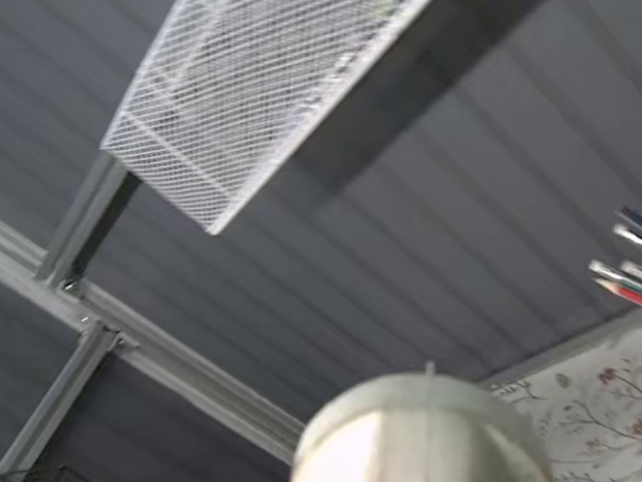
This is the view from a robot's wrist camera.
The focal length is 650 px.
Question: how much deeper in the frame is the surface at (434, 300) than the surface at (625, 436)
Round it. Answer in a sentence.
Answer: Relative to the camera, the surface at (434, 300) is deeper than the surface at (625, 436) by 21 cm.

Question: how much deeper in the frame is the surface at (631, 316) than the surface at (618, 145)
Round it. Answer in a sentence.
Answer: Relative to the camera, the surface at (631, 316) is deeper than the surface at (618, 145) by 8 cm.

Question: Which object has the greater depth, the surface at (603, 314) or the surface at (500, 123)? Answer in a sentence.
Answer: Of the two, the surface at (603, 314) and the surface at (500, 123), the farther is the surface at (603, 314).

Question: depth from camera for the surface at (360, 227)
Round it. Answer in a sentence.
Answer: The picture puts the surface at (360, 227) at a depth of 68 cm.

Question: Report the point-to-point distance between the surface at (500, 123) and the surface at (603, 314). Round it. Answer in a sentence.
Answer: A string stretched from the surface at (500, 123) to the surface at (603, 314) would measure 23 cm.

